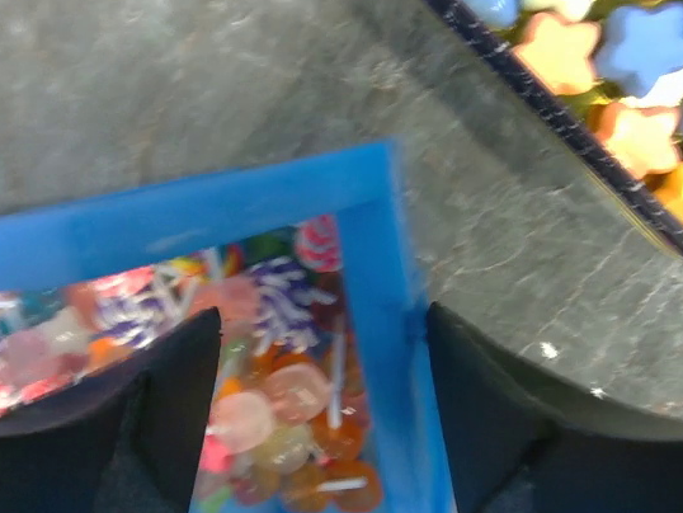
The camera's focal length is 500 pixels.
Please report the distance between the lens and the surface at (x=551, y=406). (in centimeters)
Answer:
It's roughly 7.6 cm from the lens.
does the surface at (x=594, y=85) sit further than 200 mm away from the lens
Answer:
no
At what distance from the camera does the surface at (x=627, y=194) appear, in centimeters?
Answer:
Close to 10.9 cm.
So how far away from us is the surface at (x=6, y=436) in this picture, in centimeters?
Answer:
Looks like 5.6 cm.
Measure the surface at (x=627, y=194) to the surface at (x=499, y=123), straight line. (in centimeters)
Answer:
Around 5.6 cm.
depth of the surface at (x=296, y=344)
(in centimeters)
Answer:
17.3 cm from the camera.
